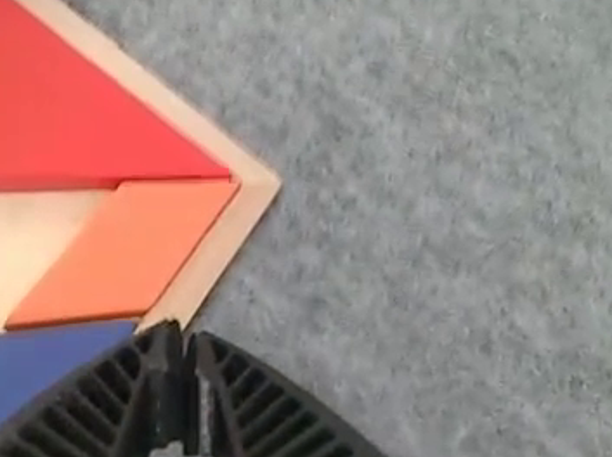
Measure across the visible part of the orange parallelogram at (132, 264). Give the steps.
Actual size: about 2.6 cm
Edge pixels: (84, 225), (164, 289)
Apparent size = sqrt((164 - 84)^2 + (289 - 225)^2) = 102 px
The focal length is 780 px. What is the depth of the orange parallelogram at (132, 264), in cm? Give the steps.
Depth = focal length * actual size / apparent size = 780 * 2.6 / 102 = 19.9 cm
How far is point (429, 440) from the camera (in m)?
0.220
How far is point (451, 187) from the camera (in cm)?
26.6
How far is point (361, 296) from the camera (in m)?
0.231
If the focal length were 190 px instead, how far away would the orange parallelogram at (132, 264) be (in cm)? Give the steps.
Depth = focal length * actual size / apparent size = 190 * 2.6 / 102 = 4.8 cm
